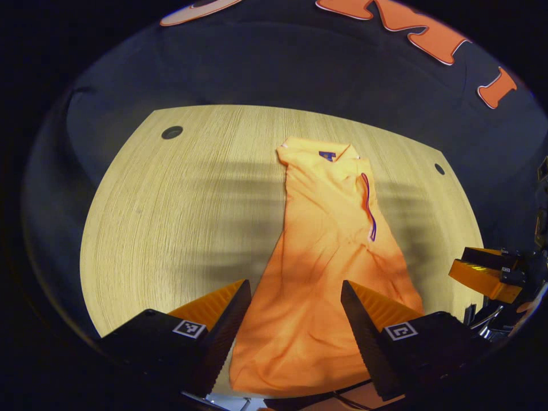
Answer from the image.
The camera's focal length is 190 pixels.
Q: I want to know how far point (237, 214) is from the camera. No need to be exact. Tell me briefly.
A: Close to 295 mm.
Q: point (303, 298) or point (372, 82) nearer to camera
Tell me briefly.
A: Point (303, 298).
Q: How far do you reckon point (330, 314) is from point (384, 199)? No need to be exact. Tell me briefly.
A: Estimated: 285 mm.
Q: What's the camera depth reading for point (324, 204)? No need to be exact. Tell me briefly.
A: Roughly 305 mm from the viewpoint.
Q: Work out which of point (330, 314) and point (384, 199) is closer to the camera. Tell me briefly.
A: Point (330, 314) is closer to the camera.
